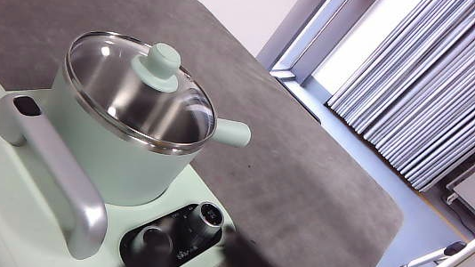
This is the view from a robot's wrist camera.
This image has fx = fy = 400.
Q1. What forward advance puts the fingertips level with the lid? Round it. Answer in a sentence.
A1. That'd be 26 cm.

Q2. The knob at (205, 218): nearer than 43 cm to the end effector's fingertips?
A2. Yep

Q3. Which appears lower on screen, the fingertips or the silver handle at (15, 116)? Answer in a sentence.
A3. In the image, the fingertips appear lower than the silver handle at (15, 116).

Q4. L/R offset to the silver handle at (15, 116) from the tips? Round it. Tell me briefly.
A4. Around 14 cm to the left.

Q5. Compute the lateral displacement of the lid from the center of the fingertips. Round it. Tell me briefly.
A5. 6 cm to the left.

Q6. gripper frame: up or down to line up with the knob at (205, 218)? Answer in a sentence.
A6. Go down.

